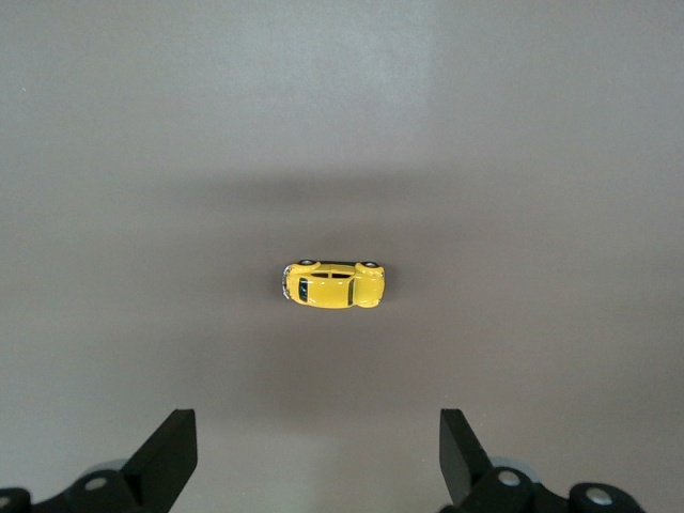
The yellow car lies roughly 26.1 centimetres from the fingertips.
